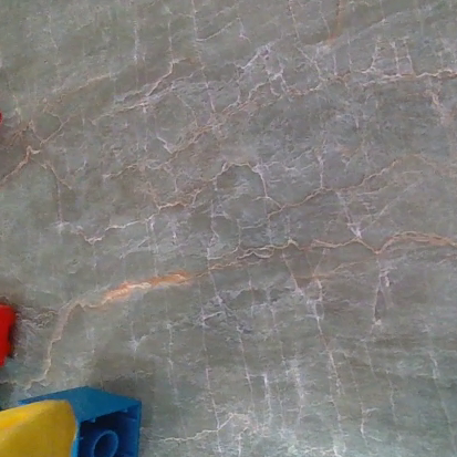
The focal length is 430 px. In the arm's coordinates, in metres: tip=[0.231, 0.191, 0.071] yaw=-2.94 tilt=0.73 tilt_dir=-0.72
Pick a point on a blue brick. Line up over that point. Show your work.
Blue brick: at (101, 442)
Spot straight below the gripper: (375, 381)
Error right in the image: about -0.110 m
Error up in the image: about -0.031 m
Image right, in the arm's axes = (cos(yaw), sin(yaw)) = (cos(-2.94), sin(-2.94)) = (-0.980, -0.200)
Image up, in the arm's axes = (-sin(yaw), cos(yaw)) = (0.200, -0.980)
Move = error right * image right + error up * image up = -0.110 * (-0.980, -0.200) + (-0.031) * (0.200, -0.980) = (0.102, 0.052) m
Target = tip + move = (0.231, 0.191) + (0.102, 0.052) = (0.333, 0.243) m
Distance to move = sqrt(0.102^2 + 0.052^2) = 0.114 m
Lined up before the move (within 0.02 m)? 0.114 >= 0.02, so no
